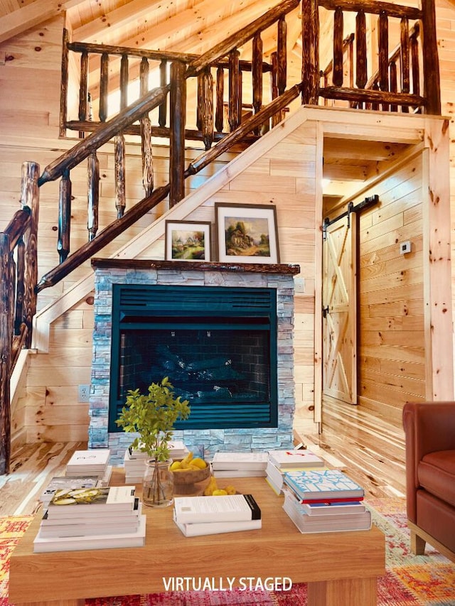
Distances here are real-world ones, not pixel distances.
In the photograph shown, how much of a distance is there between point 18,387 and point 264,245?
2048mm

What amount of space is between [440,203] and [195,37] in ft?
14.4

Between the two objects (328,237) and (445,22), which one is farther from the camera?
(328,237)

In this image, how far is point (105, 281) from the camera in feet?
9.47

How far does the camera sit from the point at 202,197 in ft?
11.7

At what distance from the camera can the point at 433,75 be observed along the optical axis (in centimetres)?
404

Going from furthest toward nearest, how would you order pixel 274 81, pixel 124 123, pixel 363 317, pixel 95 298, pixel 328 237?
pixel 328 237
pixel 363 317
pixel 274 81
pixel 124 123
pixel 95 298

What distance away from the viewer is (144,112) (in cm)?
363

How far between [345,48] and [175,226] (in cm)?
461

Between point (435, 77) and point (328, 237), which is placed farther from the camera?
point (328, 237)

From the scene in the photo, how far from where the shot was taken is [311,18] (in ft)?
12.5

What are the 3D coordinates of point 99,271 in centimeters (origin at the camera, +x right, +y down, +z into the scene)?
(-81, -20, 289)

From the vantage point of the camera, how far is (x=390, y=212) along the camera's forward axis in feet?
15.5

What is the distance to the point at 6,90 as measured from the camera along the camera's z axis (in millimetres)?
3912

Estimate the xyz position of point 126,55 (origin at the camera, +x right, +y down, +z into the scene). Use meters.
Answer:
(-0.89, -2.19, 4.04)

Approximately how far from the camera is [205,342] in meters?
3.08

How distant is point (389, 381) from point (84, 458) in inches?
147

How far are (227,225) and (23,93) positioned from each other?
2173 millimetres

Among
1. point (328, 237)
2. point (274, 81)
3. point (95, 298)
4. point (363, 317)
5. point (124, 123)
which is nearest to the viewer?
point (95, 298)

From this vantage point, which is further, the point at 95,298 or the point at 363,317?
the point at 363,317

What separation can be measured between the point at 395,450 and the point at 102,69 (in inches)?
156

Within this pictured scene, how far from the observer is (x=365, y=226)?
5371 mm

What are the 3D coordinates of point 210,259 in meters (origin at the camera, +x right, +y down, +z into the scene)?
(-0.13, -0.33, 3.48)
